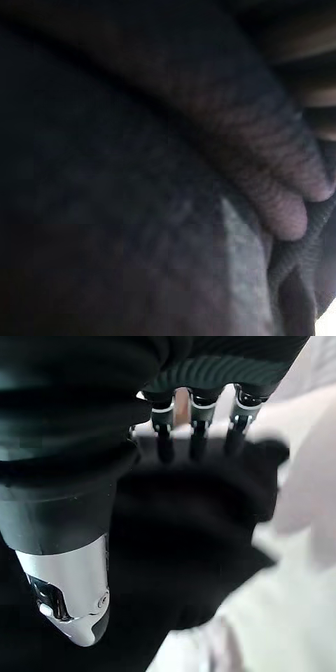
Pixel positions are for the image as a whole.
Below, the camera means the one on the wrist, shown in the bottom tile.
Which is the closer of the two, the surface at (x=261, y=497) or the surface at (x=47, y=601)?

the surface at (x=47, y=601)

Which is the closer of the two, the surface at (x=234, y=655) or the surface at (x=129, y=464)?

the surface at (x=129, y=464)

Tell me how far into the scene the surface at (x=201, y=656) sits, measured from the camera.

0.355 meters

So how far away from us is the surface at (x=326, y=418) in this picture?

0.367 meters

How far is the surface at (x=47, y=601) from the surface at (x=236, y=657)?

0.379 meters

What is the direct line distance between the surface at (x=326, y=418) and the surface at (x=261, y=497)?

0.323 meters

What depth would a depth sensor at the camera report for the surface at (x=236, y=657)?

0.345 meters

